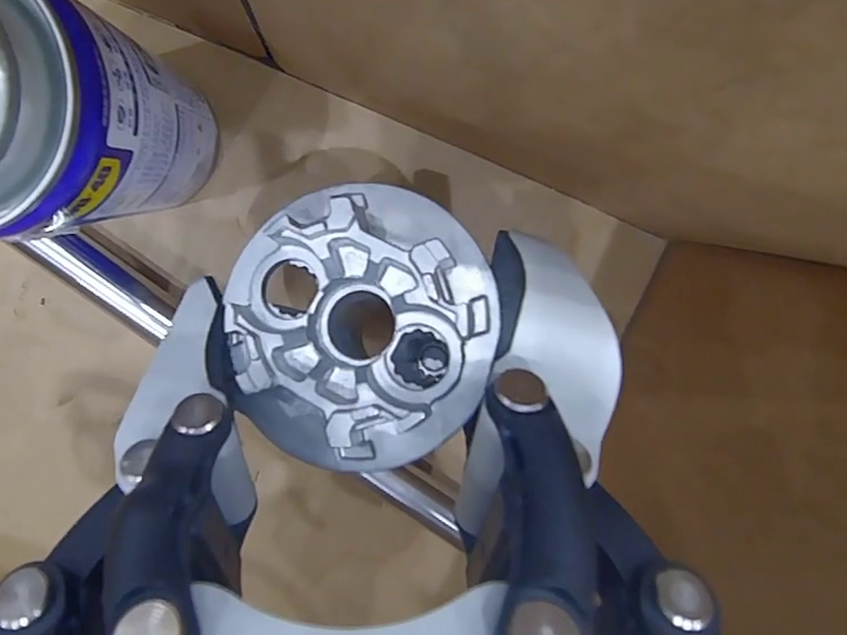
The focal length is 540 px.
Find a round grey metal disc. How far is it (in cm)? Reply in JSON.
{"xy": [345, 389], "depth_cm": 10.2}
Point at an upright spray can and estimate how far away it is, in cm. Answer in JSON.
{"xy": [12, 112], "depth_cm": 7.2}
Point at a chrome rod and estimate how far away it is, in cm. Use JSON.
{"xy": [125, 286], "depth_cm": 16.5}
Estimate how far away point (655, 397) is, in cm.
16.0
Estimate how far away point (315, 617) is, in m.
0.199
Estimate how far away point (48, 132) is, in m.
0.078
